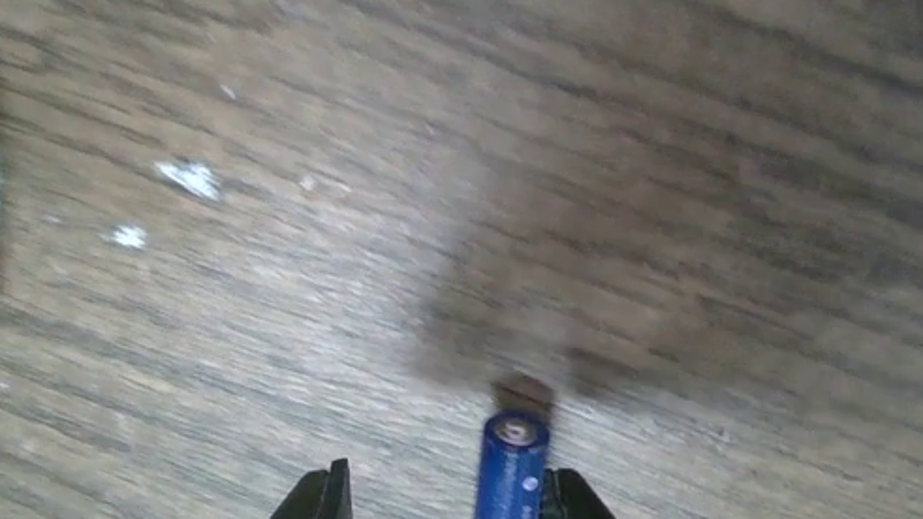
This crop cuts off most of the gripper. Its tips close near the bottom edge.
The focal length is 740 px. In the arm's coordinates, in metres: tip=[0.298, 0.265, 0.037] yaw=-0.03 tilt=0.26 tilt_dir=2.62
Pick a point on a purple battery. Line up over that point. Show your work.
Purple battery: pixel (508, 486)
Spot straight below the gripper: (498, 451)
Gap right in the image ≈ 0.002 m
Gap up in the image ≈ -0.005 m
Image right, in the arm's axes = (cos(yaw), sin(yaw)) = (cos(-0.03), sin(-0.03)) = (1.000, -0.030)
Image up, in the arm's axes = (-sin(yaw), cos(yaw)) = (0.030, 1.000)
Move = gap right * image right + gap up * image up = 0.002 * (1.000, -0.030) + (-0.005) * (0.030, 1.000) = (0.002, -0.005) m
Goal = tip + move = (0.298, 0.265) + (0.002, -0.005) = (0.300, 0.260) m
Distance to move = sqrt(0.002^2 + (-0.005)^2) = 0.005 m
Lined up before moving (within 0.02 m)? 0.005 < 0.02, so yes
